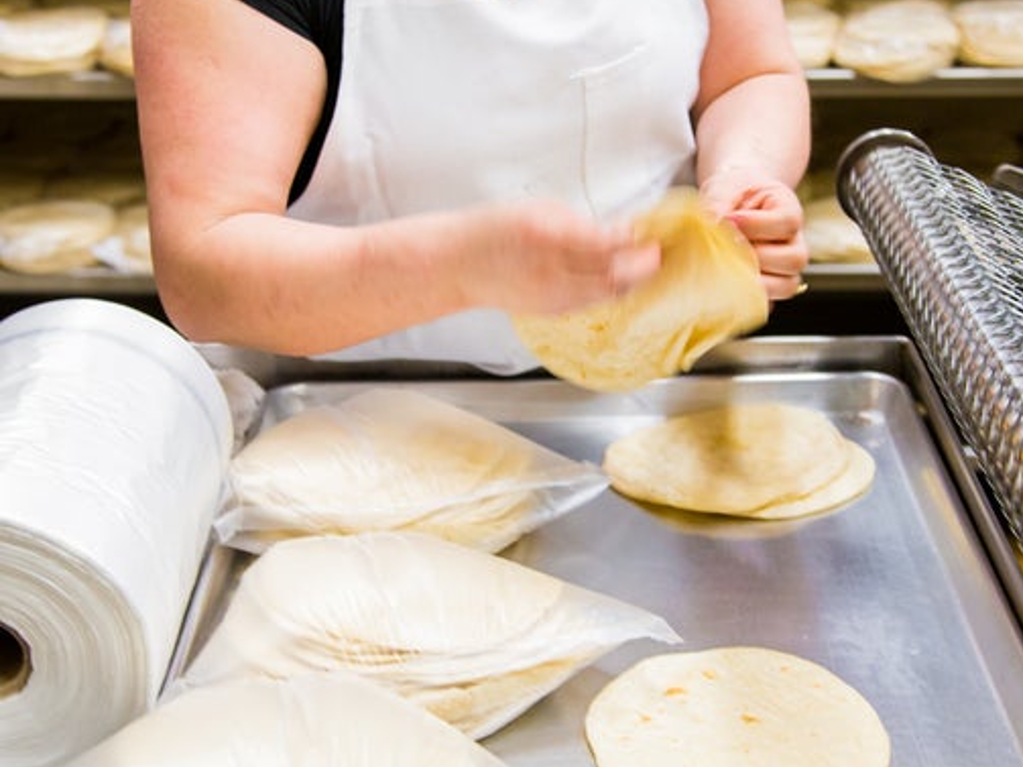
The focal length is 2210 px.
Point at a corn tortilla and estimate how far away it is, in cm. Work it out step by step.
Pixel: (737, 737)
Edges: (586, 725), (887, 745)
Size in the image = √((887 − 586)² + (745 − 725)²) = 302 px
Physical size ≈ 15.0 cm
Distance = focal length × physical size / size in the image = 2210 × 15.0 / 302 = 109.8 cm
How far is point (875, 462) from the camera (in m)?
1.348
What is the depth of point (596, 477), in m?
1.292
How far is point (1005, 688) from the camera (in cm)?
112.8
